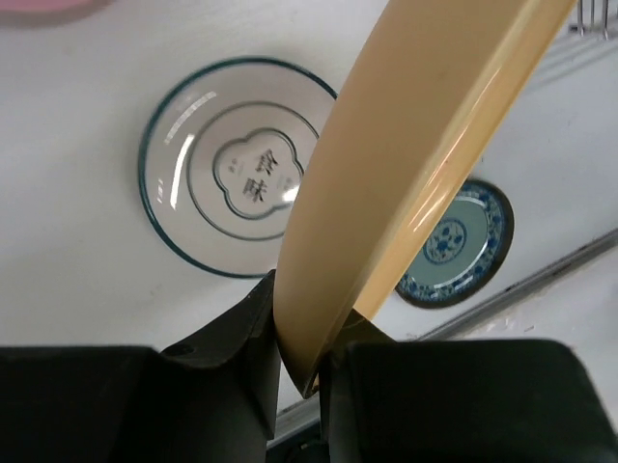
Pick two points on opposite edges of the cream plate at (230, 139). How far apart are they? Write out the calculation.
True span ≈ 16.8 cm
Opposite edges: (188, 260), (260, 58)
Span in pixels = √((260 − 188)² + (260 − 58)²) = 214 px
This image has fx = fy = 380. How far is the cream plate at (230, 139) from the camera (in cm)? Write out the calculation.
Distance = focal length × true span ÷ span in pixels = 380 × 16.8 ÷ 214 = 29.8 cm
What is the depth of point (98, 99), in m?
0.259
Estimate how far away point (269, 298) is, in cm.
11.0
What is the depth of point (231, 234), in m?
0.324
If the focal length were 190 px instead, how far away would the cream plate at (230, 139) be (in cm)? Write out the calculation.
Distance = focal length × true span ÷ span in pixels = 190 × 16.8 ÷ 214 = 14.9 cm
